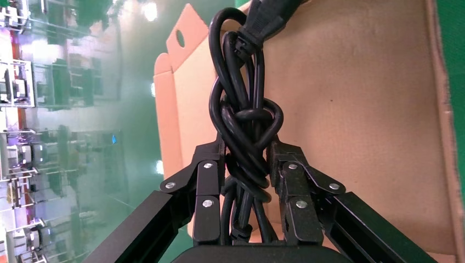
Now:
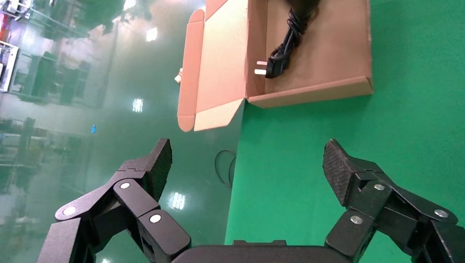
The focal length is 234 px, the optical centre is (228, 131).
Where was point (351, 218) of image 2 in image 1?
on the gripper
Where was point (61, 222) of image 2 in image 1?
on the gripper
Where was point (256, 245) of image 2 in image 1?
on the gripper
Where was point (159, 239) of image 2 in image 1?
on the gripper
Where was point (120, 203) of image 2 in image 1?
on the gripper
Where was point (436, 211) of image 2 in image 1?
on the gripper
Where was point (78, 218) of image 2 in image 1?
on the gripper
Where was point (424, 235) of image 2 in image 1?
on the gripper
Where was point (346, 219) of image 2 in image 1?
on the gripper
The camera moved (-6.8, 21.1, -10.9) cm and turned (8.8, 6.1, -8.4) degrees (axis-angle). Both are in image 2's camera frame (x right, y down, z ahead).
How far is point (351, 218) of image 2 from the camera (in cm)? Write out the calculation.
Match in image 1: it moves with the camera, so can't triangulate
Estimated depth ≈ 8.5 cm
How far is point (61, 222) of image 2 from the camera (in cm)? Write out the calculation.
Match in image 1: it moves with the camera, so can't triangulate
Estimated depth ≈ 8.5 cm
